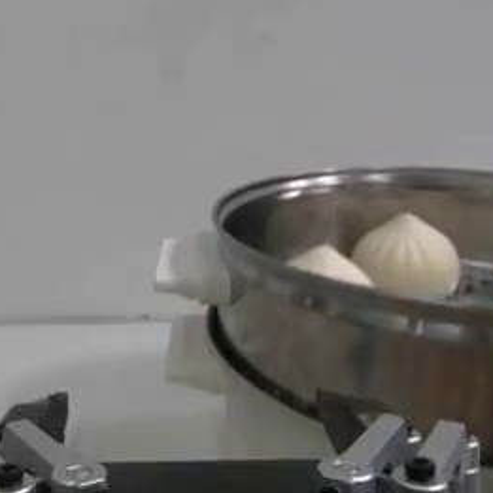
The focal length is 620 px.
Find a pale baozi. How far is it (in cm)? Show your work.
Location: (407, 254)
Opposite edges: (369, 233), (454, 290)
Apparent size = √((454 − 369)² + (290 − 233)²) = 102 px
Physical size ≈ 7.0 cm
Depth = focal length × physical size / apparent size = 620 × 7.0 / 102 = 42.5 cm
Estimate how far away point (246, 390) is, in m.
0.336
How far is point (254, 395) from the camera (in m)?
0.331
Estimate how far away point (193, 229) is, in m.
0.718
